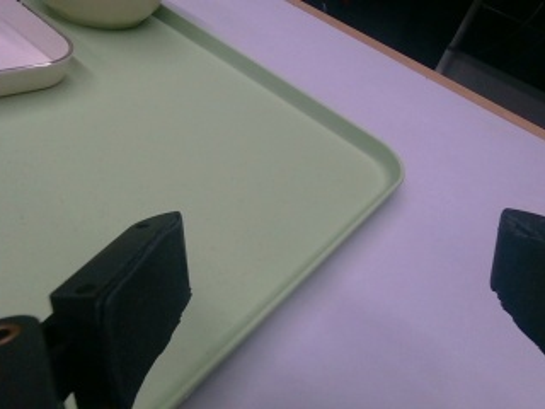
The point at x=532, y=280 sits 7.6 centimetres from the camera.
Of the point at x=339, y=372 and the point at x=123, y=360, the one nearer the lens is the point at x=123, y=360.
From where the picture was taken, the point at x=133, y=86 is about 26.5 centimetres away.
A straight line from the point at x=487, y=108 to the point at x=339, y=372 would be 41.0 centimetres long.
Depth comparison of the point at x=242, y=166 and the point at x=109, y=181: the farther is the point at x=242, y=166.
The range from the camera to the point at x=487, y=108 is 43.0 centimetres.
